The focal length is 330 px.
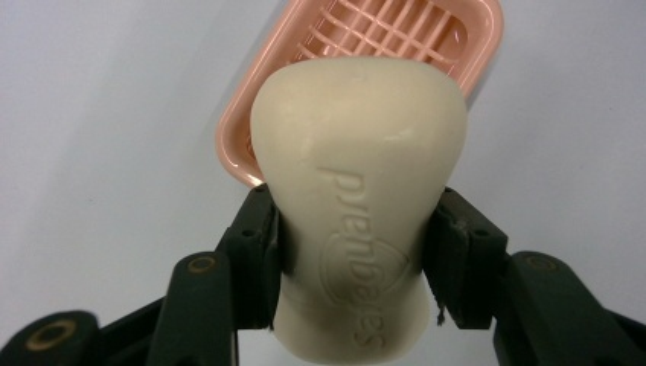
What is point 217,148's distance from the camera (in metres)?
0.150

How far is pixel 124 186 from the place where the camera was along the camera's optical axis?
0.612ft

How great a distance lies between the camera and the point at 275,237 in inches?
3.15

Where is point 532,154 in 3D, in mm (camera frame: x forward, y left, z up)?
(164, -104, 14)

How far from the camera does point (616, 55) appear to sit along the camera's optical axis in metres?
0.160

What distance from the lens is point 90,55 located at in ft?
0.617

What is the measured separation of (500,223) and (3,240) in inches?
11.04

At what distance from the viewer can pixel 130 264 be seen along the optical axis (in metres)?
0.187

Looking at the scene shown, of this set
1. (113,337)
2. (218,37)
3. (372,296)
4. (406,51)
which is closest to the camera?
(113,337)

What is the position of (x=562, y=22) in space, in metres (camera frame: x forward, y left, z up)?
(0.162, -0.118, 0.080)

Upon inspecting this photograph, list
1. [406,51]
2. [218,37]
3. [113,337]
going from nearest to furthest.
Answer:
[113,337] < [406,51] < [218,37]

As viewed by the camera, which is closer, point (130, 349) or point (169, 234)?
point (130, 349)

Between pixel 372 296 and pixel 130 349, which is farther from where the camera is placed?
pixel 372 296

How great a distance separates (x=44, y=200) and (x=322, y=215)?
0.198 m

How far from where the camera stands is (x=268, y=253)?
0.075 metres

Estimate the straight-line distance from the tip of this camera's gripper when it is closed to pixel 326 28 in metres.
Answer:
0.098

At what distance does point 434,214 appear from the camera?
0.086 m

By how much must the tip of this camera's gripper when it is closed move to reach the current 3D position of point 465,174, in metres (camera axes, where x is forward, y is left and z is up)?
(0.054, -0.063, 0.012)

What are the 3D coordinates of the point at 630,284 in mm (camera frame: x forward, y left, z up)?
(161, -150, -49)

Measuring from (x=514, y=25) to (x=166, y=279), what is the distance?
0.227 metres

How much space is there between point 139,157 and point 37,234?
0.257 ft

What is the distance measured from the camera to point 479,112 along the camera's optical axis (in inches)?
6.54

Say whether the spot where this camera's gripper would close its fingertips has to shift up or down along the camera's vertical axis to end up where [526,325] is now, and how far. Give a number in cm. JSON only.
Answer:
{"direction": "down", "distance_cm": 1.8}

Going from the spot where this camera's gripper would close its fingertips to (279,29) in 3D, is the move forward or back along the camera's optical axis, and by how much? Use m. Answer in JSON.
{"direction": "forward", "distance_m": 0.038}

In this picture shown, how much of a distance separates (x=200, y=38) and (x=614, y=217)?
23.2 cm

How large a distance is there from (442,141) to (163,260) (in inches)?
6.65

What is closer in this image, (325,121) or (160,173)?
(325,121)
